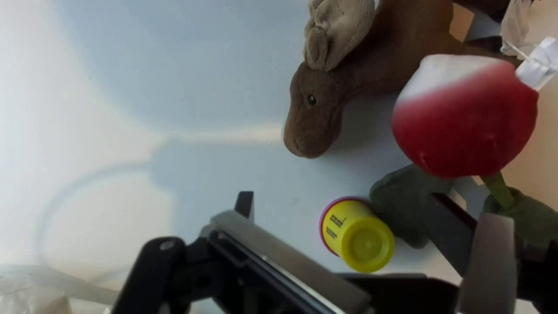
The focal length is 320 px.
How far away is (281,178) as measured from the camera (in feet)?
0.884

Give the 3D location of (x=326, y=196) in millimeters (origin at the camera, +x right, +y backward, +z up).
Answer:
(39, -270, -32)

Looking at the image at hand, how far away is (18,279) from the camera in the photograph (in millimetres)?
235

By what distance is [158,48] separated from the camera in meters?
0.267

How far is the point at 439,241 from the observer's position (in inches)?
5.84

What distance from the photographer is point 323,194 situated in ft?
0.887

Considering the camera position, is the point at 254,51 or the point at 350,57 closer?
the point at 350,57

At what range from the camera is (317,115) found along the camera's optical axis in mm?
218

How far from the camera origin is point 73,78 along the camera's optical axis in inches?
10.52

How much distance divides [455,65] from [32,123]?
32.7cm

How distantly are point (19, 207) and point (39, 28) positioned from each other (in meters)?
0.151

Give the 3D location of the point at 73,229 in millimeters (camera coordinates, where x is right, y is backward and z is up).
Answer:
(-175, -269, -60)

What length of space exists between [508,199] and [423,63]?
108 millimetres

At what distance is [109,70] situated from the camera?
0.267 m

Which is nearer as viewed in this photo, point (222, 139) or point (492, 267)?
point (492, 267)

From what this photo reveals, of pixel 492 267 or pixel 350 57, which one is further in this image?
pixel 350 57

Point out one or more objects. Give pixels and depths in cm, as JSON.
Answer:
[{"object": "yellow tub", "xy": [358, 235], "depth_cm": 21.8}]

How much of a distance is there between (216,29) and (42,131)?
0.553 feet
